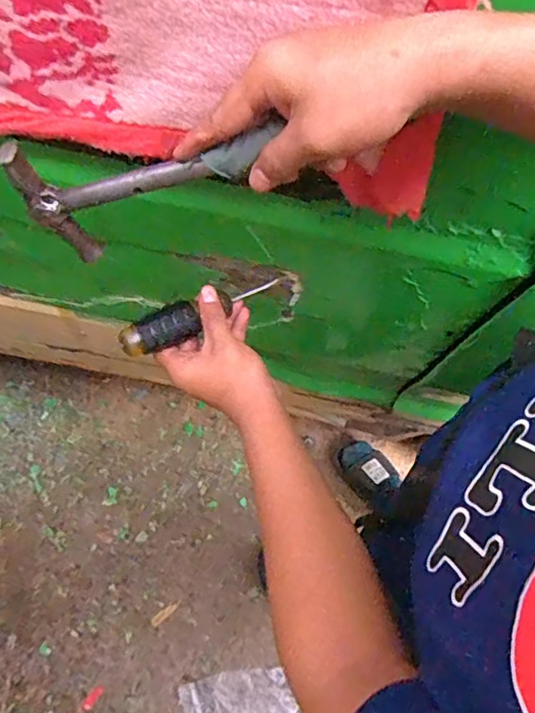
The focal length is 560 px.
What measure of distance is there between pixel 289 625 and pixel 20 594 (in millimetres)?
1042

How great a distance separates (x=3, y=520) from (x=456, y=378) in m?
1.030

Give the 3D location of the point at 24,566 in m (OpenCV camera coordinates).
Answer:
(-0.529, 0.456, 1.209)

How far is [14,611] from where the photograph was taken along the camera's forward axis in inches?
46.19

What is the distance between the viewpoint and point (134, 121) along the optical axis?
395 millimetres

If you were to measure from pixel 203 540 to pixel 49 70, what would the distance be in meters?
1.073

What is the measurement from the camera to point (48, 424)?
1.312m

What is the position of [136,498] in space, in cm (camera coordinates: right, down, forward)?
(-30.2, 32.6, 128.0)

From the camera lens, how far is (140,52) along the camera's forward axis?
35.5 centimetres

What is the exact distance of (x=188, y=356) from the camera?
1.604 feet

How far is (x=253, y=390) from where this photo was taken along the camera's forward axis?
468 millimetres

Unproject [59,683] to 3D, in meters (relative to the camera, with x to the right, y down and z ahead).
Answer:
(-0.424, 0.668, 1.132)

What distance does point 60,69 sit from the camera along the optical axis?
0.374m

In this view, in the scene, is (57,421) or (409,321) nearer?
(409,321)

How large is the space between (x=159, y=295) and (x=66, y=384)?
0.789 m

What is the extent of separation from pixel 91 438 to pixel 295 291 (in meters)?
0.887

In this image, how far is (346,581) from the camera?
0.374 meters

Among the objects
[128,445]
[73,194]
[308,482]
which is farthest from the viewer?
[128,445]

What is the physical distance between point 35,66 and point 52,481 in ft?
3.504

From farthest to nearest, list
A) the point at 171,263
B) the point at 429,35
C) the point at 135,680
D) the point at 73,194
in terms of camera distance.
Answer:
the point at 135,680 → the point at 171,263 → the point at 73,194 → the point at 429,35

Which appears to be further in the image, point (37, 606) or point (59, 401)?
point (59, 401)

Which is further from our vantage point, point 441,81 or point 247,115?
point 247,115

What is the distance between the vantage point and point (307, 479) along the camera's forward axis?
1.416 ft
